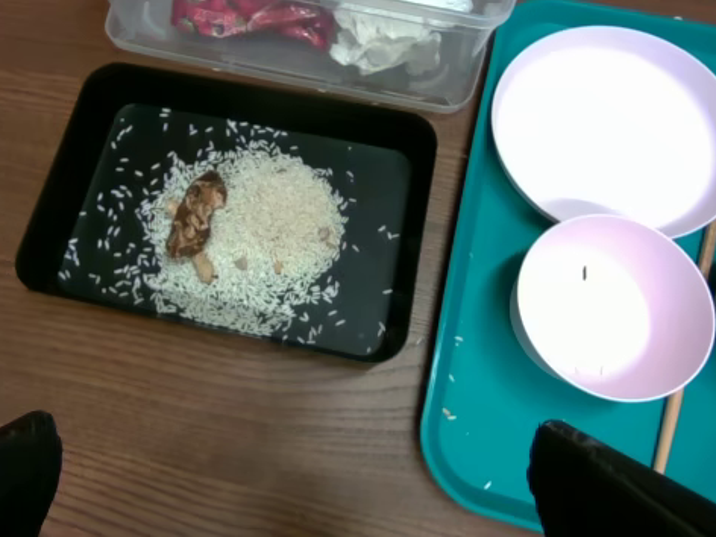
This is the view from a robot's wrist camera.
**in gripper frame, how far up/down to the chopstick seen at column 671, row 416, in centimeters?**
16.2 cm down

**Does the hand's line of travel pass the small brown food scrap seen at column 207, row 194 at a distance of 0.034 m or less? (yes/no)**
No

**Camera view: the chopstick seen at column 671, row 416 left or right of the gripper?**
Right

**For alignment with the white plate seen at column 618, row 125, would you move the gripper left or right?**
Right

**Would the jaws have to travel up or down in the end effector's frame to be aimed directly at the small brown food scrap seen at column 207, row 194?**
Down

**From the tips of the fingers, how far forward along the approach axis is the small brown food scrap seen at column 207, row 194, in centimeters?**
28.2 cm

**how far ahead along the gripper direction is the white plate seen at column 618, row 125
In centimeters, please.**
32.5 cm

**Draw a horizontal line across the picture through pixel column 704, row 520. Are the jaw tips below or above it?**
Above

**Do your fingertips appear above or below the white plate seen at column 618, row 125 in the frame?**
Below

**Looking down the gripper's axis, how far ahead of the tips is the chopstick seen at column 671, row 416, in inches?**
7.0 in

